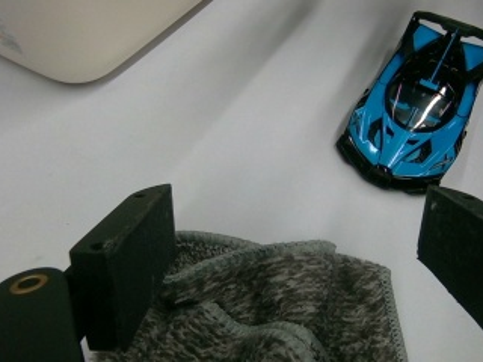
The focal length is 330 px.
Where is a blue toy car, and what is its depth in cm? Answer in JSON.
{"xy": [399, 144], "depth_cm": 19.6}
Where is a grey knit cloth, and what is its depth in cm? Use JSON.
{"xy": [276, 302], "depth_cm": 13.1}
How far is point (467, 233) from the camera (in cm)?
8.0
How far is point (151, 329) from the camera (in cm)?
13.5
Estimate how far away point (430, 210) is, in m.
0.093
